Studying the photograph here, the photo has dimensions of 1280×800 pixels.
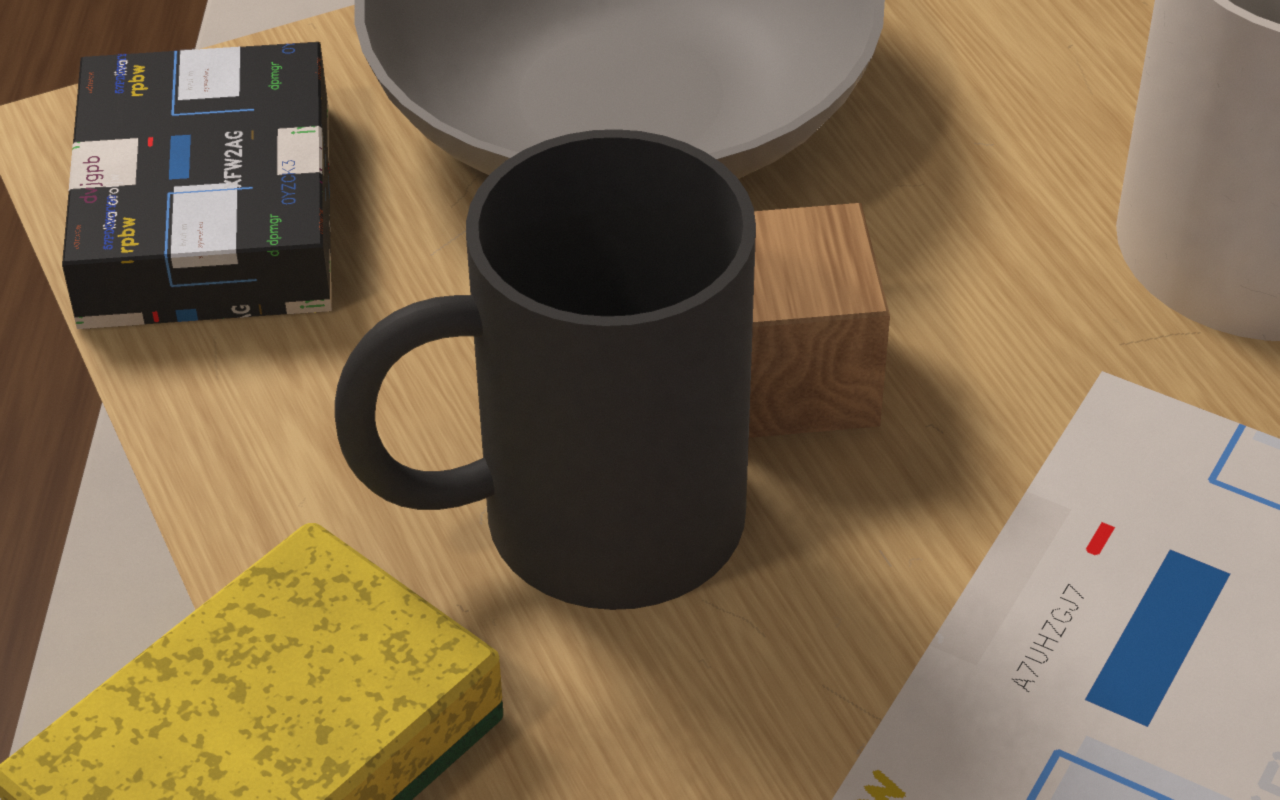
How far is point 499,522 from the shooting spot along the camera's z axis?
649 millimetres

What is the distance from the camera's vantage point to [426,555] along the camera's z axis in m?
0.661

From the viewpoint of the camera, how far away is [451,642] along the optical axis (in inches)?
23.96

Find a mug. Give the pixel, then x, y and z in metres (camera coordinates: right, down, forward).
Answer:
[589, 397], at (-0.012, -0.001, 0.591)

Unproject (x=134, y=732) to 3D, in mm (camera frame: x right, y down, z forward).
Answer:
(-118, 77, 591)

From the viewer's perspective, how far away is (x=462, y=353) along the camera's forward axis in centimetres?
71.1

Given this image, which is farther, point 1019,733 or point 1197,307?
point 1197,307

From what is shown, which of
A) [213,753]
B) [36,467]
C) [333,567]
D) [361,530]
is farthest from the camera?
[36,467]

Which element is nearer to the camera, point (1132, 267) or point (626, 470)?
point (626, 470)

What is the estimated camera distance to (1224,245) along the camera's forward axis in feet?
2.277

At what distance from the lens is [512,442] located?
617mm

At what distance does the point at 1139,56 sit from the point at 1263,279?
12.8 centimetres

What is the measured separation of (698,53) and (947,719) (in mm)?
261

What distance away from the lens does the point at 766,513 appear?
26.37 inches

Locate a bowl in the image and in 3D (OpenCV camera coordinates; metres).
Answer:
(619, 70), at (-0.006, -0.103, 0.791)

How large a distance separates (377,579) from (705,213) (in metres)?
0.121

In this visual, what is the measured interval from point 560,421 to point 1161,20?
206 millimetres

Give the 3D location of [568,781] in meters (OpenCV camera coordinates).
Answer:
(-0.017, 0.092, 0.611)

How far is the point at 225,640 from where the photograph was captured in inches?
23.99
